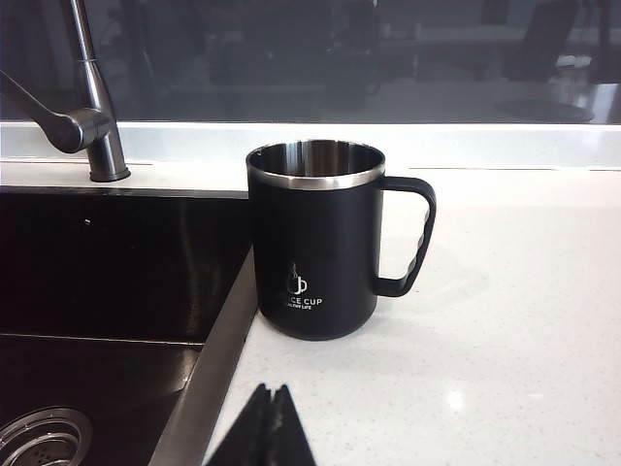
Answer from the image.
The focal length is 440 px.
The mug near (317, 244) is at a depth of 24.2cm.
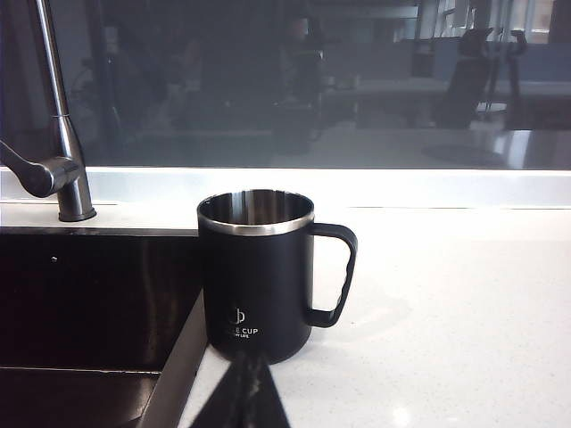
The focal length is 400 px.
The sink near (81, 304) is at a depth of 53.0cm.
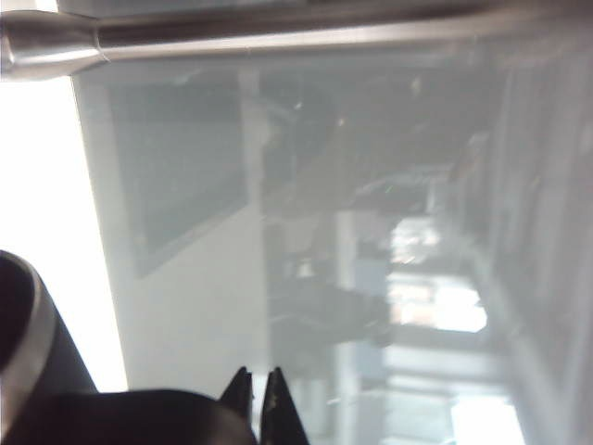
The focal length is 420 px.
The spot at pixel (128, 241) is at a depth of 38.5cm.
